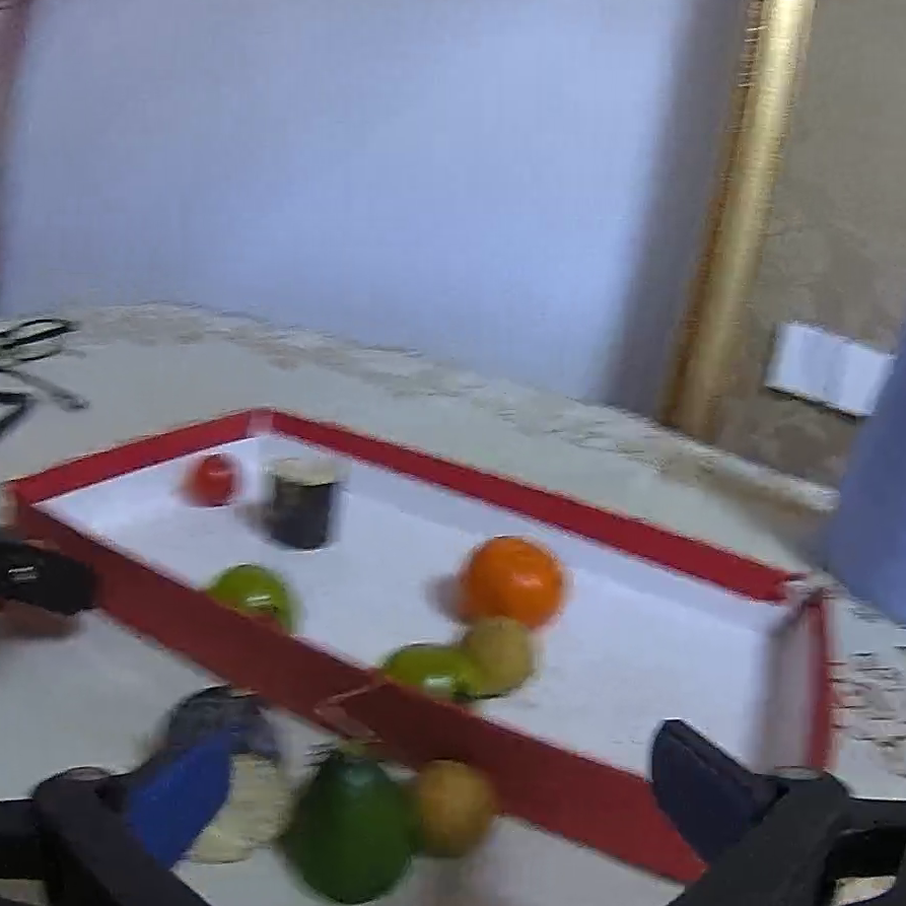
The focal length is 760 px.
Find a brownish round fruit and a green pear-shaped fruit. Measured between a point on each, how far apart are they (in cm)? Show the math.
Brownish round fruit: at (453, 808), depth ≈ 18.9 cm
Green pear-shaped fruit: at (349, 833), depth ≈ 16.8 cm
Offset in the image plane ≈ 2.5 cm
Depth offset = 18.9 − 16.8 = 2.1 cm
Distance = √(offset in the image plane² + depth offset²) = √(2.5² + 2.1²) = 3.3 cm
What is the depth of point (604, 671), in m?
0.30
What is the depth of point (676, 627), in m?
0.34
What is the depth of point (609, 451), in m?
0.62
